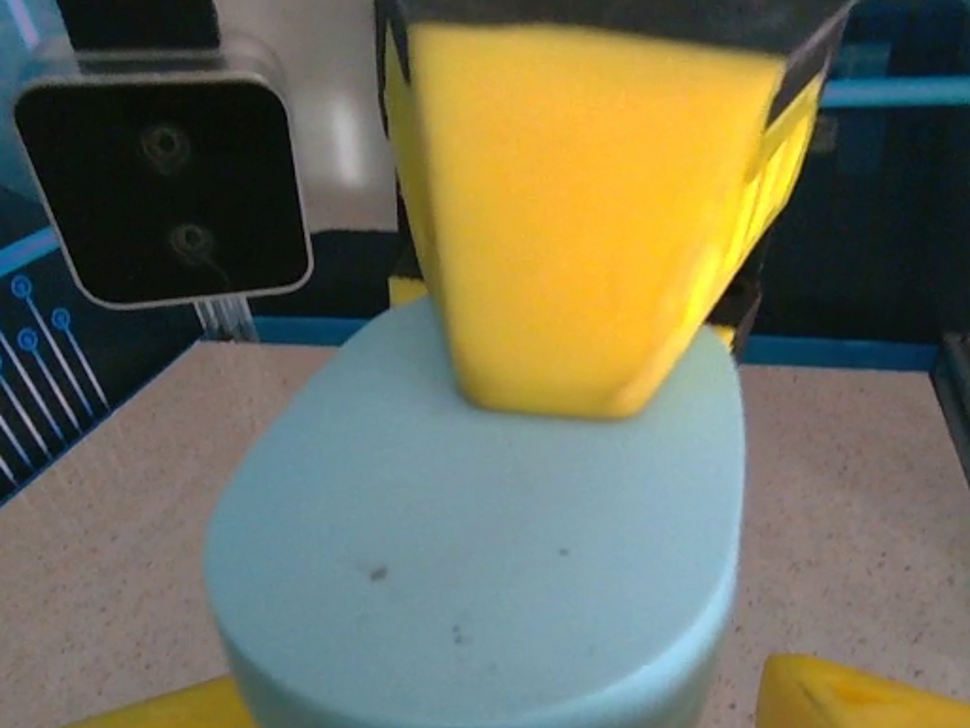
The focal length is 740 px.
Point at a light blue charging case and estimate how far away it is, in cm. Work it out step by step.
Pixel: (469, 602)
Opposite edges: (207, 559), (726, 615)
Span in pixels = sqrt((726 - 207)**2 + (615 - 559)**2) = 522 px
True span ~ 3.5 cm
Distance from the camera = focal length * true span / span in pixels = 740 * 3.5 / 522 = 5.0 cm
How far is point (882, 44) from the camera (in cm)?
53.8
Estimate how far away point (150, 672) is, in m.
0.42
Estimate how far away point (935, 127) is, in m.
0.56
